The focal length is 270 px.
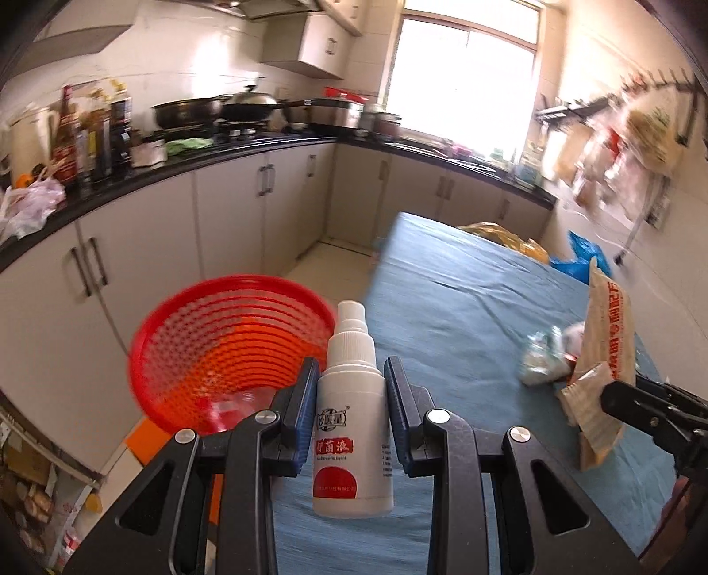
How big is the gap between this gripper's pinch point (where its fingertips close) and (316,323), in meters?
0.156

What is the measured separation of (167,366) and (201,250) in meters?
0.694

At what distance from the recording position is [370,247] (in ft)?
6.167

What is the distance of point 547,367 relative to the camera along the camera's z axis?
22.1 cm

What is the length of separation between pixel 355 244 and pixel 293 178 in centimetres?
77.3

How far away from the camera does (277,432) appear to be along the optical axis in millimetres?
75

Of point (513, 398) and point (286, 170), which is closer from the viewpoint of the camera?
point (513, 398)

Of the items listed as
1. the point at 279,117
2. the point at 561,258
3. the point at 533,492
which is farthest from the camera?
the point at 279,117

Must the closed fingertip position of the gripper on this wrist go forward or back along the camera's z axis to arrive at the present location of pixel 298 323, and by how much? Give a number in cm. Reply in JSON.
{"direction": "forward", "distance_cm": 16.3}

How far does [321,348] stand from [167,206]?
2.133 feet

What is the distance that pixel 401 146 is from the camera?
5.230 ft

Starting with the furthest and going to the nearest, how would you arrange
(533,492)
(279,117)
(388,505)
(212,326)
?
1. (279,117)
2. (212,326)
3. (388,505)
4. (533,492)

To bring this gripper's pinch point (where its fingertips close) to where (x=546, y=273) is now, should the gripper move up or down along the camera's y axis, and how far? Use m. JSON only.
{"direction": "up", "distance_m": 0.082}

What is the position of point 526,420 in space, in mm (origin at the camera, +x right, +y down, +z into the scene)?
(172, 125, 205)

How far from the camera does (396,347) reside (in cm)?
26.1

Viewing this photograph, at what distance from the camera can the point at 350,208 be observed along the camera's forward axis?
1773 millimetres

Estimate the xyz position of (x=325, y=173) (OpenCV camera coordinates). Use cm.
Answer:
(-16.1, -74.6, 156.2)

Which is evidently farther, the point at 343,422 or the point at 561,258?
the point at 561,258

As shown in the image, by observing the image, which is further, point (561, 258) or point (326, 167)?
point (326, 167)

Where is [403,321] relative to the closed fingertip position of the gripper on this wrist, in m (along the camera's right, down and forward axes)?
(0.057, -0.004, 0.165)

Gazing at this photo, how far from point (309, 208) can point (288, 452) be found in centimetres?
159.1

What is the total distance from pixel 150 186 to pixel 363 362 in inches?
28.38

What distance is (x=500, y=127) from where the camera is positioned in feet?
5.230

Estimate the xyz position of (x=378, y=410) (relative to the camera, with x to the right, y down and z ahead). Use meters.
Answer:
(0.010, 0.043, 0.093)

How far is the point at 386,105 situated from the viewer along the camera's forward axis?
1.805m

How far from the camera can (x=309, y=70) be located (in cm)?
142.7

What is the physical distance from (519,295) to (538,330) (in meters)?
0.089
